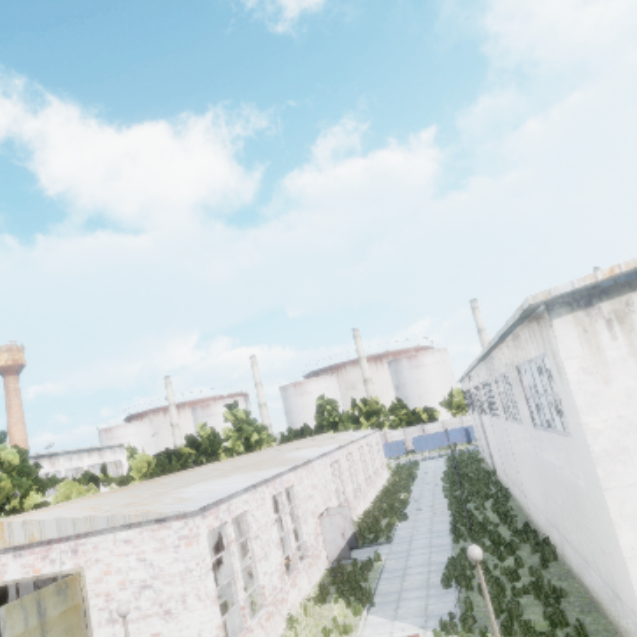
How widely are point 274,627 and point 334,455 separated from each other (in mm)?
16848

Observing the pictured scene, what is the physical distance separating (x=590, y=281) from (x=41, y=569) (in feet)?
52.3

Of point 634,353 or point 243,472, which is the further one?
point 243,472

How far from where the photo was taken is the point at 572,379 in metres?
12.3

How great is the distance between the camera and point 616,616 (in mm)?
13829

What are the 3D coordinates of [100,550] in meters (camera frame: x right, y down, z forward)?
(-6.05, 6.43, 15.13)

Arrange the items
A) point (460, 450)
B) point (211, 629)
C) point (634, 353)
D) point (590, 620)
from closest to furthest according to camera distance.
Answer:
point (634, 353), point (211, 629), point (590, 620), point (460, 450)

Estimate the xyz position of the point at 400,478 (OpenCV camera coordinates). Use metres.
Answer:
(7.58, 15.18, 53.33)

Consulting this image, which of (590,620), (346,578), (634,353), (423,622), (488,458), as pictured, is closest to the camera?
(634,353)

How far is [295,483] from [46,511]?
438 inches

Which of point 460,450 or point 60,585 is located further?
point 460,450

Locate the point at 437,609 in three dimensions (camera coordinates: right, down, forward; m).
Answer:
(3.77, 9.41, 18.25)

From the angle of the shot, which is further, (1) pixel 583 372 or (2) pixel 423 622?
(2) pixel 423 622

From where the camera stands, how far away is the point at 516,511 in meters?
30.3

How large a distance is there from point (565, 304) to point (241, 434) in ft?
188

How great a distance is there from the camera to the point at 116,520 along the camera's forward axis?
587 inches

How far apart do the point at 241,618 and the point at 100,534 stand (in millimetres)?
4905

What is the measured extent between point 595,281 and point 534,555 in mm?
14276

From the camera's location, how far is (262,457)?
108 feet

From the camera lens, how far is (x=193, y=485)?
67.9 feet

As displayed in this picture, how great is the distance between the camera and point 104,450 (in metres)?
68.4

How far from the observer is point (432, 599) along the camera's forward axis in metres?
19.3

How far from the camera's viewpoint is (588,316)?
12.4 meters
